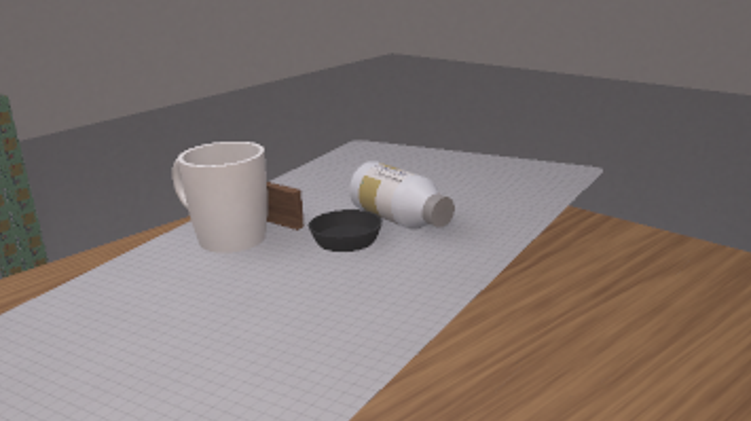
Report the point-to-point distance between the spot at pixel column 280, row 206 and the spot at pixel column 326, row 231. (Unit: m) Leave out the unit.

0.060

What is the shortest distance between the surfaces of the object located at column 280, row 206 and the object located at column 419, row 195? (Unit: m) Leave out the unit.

0.054

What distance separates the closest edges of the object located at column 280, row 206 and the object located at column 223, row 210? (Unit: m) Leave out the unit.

0.012

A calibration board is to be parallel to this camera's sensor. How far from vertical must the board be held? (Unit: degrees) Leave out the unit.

21

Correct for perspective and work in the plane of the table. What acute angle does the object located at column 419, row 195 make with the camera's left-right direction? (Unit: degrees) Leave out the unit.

51

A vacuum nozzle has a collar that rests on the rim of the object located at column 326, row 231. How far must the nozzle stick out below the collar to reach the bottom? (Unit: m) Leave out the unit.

0.014

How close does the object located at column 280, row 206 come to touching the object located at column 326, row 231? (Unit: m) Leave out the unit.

0.023

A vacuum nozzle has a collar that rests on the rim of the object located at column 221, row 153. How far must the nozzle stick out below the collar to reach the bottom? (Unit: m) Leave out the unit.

0.086

